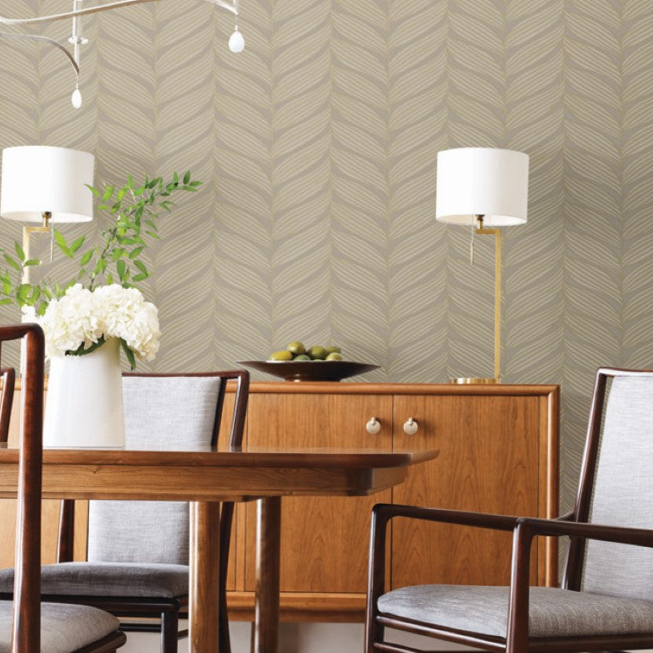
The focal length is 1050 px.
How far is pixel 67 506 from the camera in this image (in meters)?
2.62

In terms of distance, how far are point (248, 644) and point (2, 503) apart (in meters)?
1.00

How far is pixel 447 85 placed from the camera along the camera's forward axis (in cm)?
393

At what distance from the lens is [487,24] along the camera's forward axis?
3945 mm

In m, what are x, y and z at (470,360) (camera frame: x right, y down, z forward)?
(0.52, 0.12, 3.81)

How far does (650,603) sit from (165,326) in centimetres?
231

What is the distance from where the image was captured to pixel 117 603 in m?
2.34

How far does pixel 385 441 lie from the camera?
10.9 feet

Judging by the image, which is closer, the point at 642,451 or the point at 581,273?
the point at 642,451

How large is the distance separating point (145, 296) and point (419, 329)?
1034 mm

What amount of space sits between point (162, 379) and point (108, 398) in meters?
0.54

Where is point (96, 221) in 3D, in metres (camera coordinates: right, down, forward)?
(-0.86, -0.39, 3.95)

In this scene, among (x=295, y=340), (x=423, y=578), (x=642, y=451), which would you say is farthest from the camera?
(x=295, y=340)

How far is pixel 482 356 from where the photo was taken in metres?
3.81

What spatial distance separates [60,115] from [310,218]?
103 centimetres

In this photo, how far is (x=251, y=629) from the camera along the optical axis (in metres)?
3.57

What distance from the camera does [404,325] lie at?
3.85m

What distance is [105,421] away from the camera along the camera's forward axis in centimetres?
209

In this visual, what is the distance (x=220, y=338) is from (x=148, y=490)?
2236 mm

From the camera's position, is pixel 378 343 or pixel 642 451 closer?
pixel 642 451

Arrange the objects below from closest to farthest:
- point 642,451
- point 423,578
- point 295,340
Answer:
point 642,451, point 423,578, point 295,340

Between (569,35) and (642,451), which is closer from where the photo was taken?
(642,451)

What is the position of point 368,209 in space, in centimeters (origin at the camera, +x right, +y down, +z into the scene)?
(15, -43, 391)
